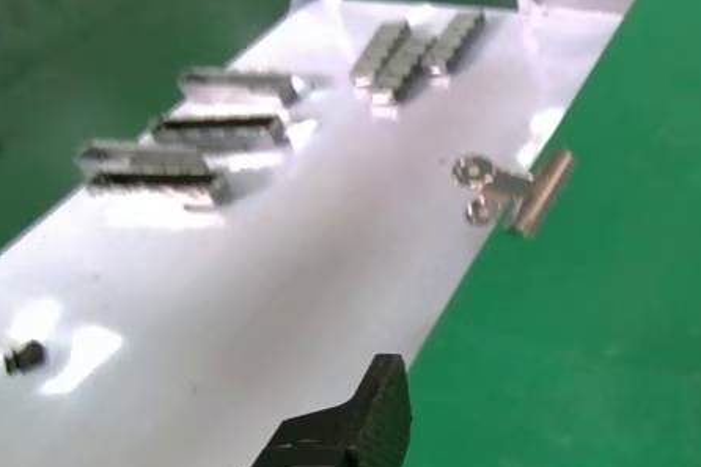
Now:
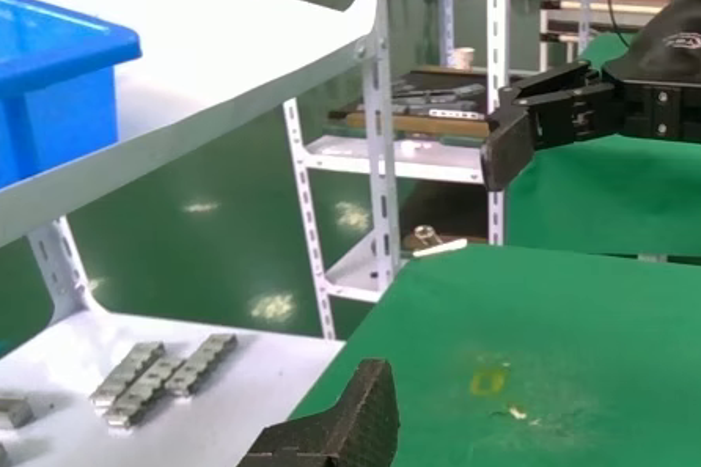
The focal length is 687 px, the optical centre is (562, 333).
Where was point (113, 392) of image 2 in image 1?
[372, 69]
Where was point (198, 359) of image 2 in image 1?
[451, 37]
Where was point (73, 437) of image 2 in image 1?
[341, 113]
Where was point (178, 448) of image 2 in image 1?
[452, 124]
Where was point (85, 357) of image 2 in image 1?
[333, 39]
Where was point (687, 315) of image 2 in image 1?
out of view
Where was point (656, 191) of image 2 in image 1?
out of view
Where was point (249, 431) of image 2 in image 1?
[523, 108]
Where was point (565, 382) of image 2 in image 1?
out of view
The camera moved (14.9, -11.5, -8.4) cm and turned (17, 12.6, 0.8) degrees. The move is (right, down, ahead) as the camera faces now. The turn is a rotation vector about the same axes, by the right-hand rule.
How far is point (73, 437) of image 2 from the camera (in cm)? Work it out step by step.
In image 1: (341, 113)
Lens distortion: too large to triangulate
Estimated depth ≈ 66.0 cm
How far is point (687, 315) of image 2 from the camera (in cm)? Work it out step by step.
In image 1: out of view, so can't triangulate
Estimated depth ≈ 74.6 cm
